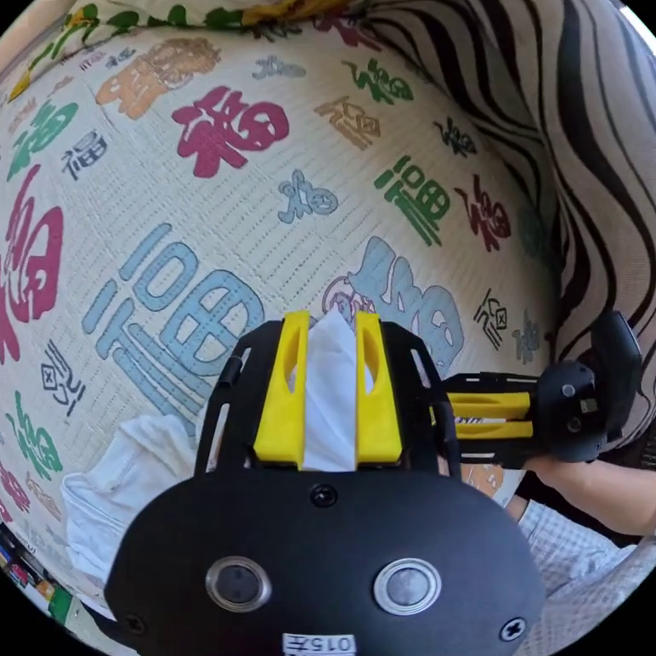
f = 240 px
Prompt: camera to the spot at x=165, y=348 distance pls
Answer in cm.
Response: Estimated at 18.4 cm.

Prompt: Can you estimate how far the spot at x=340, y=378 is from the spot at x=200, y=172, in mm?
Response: My estimate is 250 mm.

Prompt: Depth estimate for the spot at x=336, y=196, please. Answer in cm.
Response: Depth: 22.7 cm.

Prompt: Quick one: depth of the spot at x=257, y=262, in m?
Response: Close to 0.206 m.

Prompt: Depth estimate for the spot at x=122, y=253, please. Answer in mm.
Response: Approximately 168 mm.

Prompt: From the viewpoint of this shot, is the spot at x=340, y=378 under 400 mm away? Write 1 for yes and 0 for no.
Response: 1

